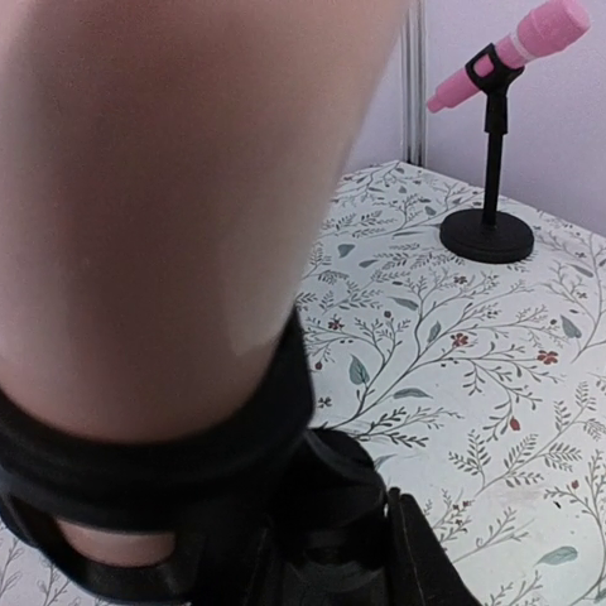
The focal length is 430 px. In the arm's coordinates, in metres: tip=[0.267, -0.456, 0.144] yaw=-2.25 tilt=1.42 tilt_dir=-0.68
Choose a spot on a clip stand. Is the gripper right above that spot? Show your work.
Clip stand: pixel (486, 236)
Going straight down, the gripper lands at: (334, 514)
Error right in the picture ≈ 0.166 m
Error up in the picture ≈ 0.366 m
Picture right, in the arm's axes = (cos(yaw), sin(yaw)) = (cos(-2.25), sin(-2.25)) = (-0.628, -0.778)
Picture up, in the arm's axes = (-sin(yaw), cos(yaw)) = (0.778, -0.628)
Move = error right × picture right + error up × picture up = 0.166 × (-0.628, -0.778) + 0.366 × (0.778, -0.628) = (0.180, -0.359) m
Target = tip + move = (0.267, -0.456) + (0.180, -0.359) = (0.447, -0.815) m
Length of the move = √(0.180² + (-0.359)²) = 0.402 m
Lined up (within 0.02 m)? 0.402 ≥ 0.02, so no
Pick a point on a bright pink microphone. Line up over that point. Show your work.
Bright pink microphone: pixel (554, 24)
Going straight down, the gripper lands at: (334, 514)
Error right in the picture ≈ 0.188 m
Error up in the picture ≈ 0.307 m
Picture right, in the arm's axes = (cos(yaw), sin(yaw)) = (cos(-2.25), sin(-2.25)) = (-0.628, -0.778)
Picture up, in the arm's axes = (-sin(yaw), cos(yaw)) = (0.778, -0.628)
Move = error right × picture right + error up × picture up = 0.188 × (-0.628, -0.778) + 0.307 × (0.778, -0.628) = (0.121, -0.339) m
Target = tip + move = (0.267, -0.456) + (0.121, -0.339) = (0.388, -0.795) m
Length of the move = √(0.121² + (-0.339)²) = 0.360 m
Lined up before the move (within 0.02 m)? 0.360 ≥ 0.02, so no
